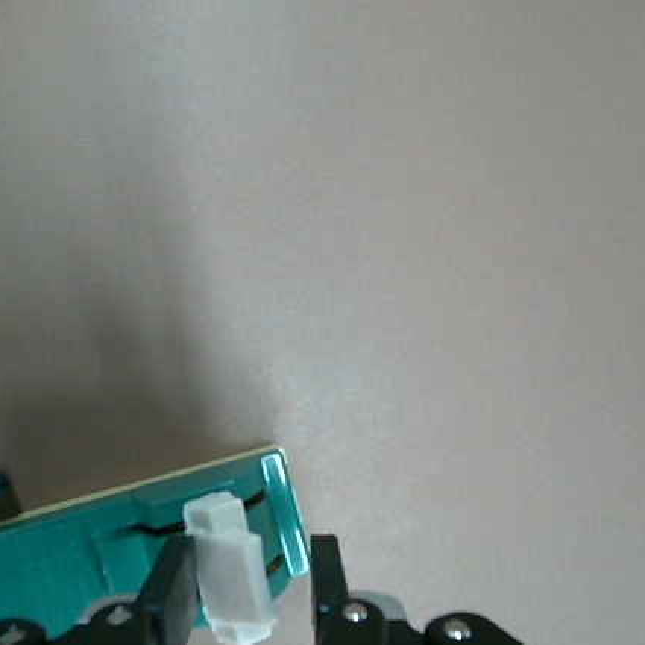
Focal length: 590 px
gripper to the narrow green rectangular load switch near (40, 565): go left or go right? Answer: left
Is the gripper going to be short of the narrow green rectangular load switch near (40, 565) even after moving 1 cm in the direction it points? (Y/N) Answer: Y
